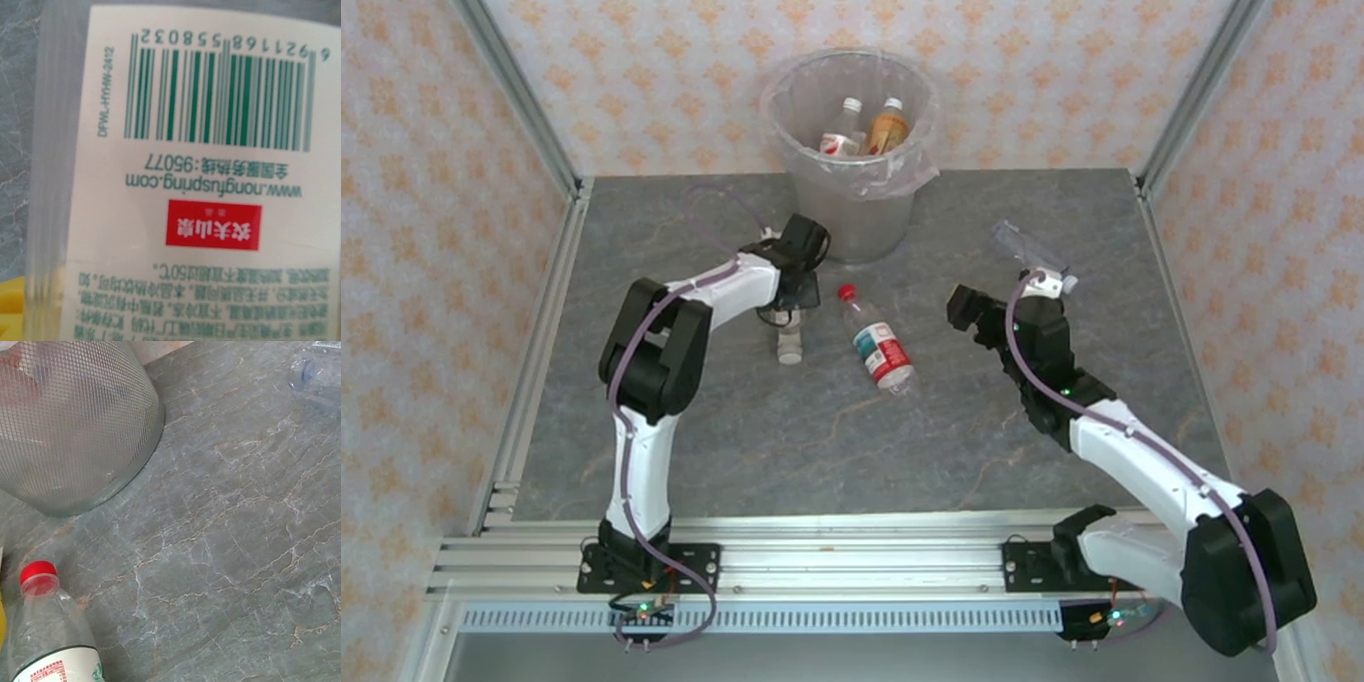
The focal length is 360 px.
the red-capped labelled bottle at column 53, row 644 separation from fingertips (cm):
20
